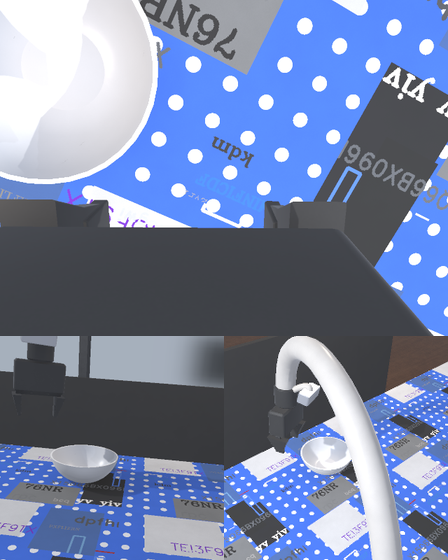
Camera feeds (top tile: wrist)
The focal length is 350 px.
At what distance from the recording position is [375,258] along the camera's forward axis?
11.83 inches

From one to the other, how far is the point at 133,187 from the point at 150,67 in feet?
0.326

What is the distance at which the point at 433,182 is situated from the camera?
28.9cm

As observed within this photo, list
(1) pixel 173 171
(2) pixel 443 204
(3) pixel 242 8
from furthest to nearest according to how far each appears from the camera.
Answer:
(2) pixel 443 204 > (1) pixel 173 171 > (3) pixel 242 8

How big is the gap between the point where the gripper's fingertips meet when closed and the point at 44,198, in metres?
0.167

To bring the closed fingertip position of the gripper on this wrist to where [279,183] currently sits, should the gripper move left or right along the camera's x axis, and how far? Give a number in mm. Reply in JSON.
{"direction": "right", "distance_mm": 61}

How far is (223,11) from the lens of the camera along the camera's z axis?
246 mm

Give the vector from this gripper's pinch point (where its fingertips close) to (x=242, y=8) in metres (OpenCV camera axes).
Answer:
(0.029, -0.138, 0.095)

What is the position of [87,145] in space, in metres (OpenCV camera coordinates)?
(-0.094, -0.016, 0.238)

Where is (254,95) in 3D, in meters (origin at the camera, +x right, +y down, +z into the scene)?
(0.024, -0.055, 0.261)

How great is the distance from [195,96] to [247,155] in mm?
61

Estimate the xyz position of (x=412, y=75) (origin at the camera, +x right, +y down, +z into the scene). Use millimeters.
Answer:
(145, -71, 267)

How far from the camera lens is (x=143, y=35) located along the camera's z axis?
20.9 cm

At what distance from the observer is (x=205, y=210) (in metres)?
0.278

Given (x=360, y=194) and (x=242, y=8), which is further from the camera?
(x=360, y=194)

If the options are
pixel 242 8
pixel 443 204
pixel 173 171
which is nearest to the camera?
pixel 242 8

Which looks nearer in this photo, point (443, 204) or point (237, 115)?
point (237, 115)

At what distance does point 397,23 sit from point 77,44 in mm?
232

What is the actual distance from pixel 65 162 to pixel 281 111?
0.520 feet

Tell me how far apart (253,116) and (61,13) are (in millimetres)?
150

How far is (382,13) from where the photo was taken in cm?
25.5

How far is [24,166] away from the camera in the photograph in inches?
8.69

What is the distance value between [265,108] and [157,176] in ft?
0.323

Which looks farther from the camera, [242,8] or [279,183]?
[279,183]

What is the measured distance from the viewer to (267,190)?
279 mm

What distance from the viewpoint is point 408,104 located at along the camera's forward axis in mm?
272
